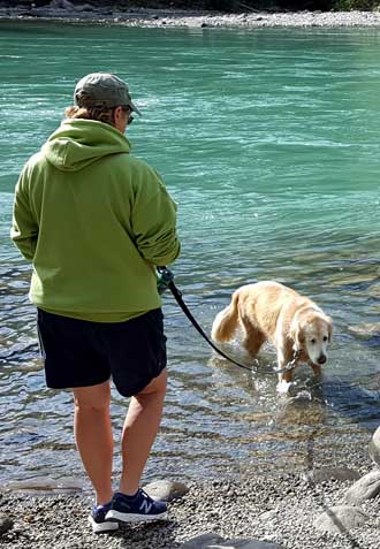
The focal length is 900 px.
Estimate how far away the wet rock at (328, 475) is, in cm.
487.9
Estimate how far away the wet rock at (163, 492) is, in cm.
468.8
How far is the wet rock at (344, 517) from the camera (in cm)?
398.6
